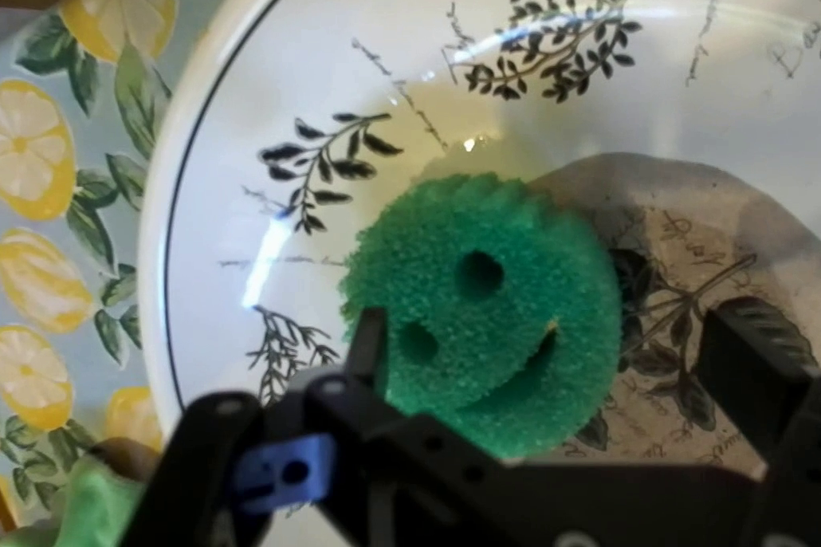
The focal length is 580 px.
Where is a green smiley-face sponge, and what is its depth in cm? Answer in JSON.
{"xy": [476, 323], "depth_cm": 17.7}
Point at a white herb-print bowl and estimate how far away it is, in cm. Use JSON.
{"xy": [205, 228], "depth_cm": 21.4}
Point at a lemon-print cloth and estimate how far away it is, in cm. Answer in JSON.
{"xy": [36, 283], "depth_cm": 34.9}
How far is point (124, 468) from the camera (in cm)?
36.7
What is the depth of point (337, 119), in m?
0.209
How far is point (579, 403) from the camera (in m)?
0.179
